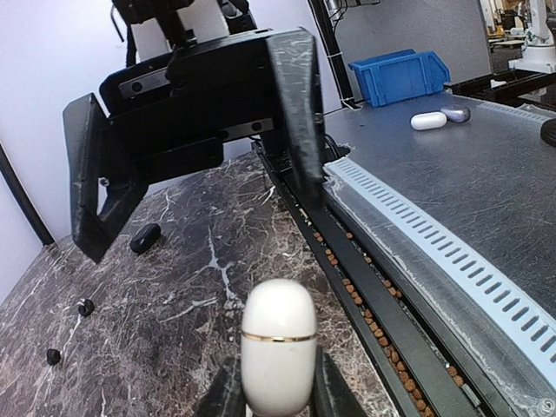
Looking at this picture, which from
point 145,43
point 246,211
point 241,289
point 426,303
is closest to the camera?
point 145,43

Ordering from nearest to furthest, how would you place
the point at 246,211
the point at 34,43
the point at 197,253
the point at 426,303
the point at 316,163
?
the point at 316,163, the point at 426,303, the point at 197,253, the point at 246,211, the point at 34,43

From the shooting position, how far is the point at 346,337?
205 millimetres

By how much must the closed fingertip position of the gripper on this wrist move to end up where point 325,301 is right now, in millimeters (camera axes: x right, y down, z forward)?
(44, 25, 152)

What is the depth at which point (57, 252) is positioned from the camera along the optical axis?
63.0 centimetres

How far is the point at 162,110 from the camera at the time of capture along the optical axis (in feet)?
0.485

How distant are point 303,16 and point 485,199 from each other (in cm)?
65.9

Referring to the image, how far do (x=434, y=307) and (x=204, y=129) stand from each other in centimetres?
20.1

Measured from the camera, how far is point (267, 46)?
12.4 centimetres

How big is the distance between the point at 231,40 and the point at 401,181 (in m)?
0.301

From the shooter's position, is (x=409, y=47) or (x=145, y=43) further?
(x=409, y=47)

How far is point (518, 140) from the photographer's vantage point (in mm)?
329

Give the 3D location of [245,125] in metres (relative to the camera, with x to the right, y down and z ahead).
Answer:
(-0.014, -0.048, 0.164)

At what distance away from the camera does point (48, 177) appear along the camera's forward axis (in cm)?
71.7

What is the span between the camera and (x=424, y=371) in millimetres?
157

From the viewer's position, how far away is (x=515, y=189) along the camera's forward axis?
0.253 m

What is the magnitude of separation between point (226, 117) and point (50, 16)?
83.1 centimetres

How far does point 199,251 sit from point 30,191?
0.739m

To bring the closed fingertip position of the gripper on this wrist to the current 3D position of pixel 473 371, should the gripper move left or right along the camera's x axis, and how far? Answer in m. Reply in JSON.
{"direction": "right", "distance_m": 0.126}

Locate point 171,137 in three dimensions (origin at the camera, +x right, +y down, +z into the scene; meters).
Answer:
(-0.056, -0.041, 0.160)

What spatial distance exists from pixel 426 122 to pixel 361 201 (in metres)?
0.239

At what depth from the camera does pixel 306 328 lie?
0.247 feet

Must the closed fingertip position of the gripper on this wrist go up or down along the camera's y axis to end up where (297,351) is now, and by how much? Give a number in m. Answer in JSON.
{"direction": "up", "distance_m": 0.017}

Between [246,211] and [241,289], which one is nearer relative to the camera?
[241,289]

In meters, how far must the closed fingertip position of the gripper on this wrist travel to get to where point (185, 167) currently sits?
0.120

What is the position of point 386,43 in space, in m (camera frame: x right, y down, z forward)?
(0.413, -0.597, 0.899)

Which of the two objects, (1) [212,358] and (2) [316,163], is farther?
(1) [212,358]
